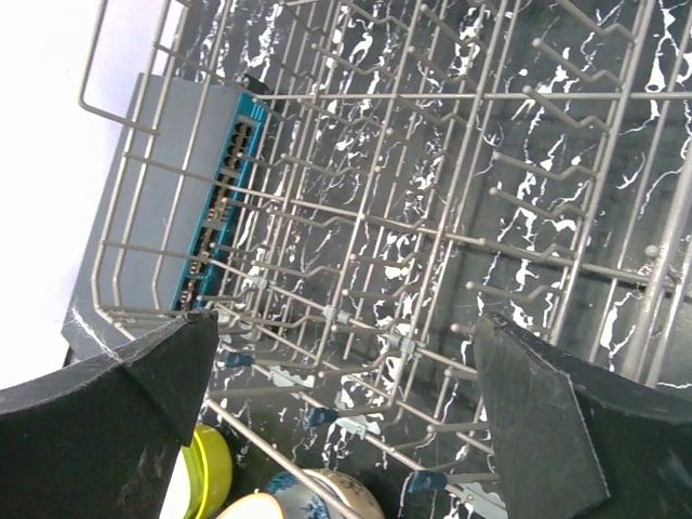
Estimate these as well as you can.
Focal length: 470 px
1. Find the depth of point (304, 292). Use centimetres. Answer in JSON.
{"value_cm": 49.5}
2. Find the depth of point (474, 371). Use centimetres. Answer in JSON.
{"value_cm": 35.6}
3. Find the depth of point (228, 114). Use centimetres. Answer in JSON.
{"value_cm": 56.0}
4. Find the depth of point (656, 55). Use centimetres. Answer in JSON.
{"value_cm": 30.9}
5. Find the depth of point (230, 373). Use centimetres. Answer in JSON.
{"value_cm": 55.2}
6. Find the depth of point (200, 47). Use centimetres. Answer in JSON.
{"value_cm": 71.5}
